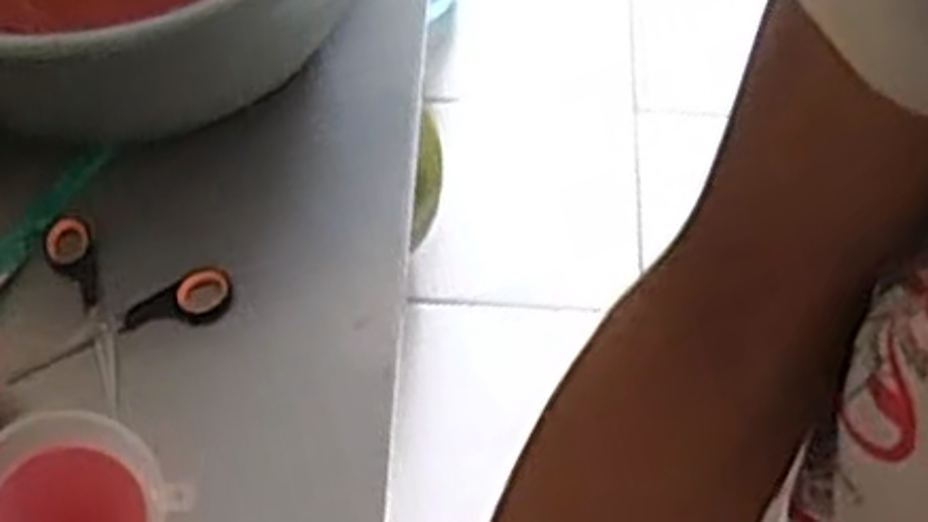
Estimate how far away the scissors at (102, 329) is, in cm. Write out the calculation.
Edges: (43, 248), (233, 303)
True size across the line of sight ≈ 11.3 cm
Apparent size = √((233 - 43)² + (303 - 248)²) = 198 px
Focal length ≈ 1430 px
Distance = focal length · true size / apparent size = 1430 · 11.3 / 198 = 81.6 cm
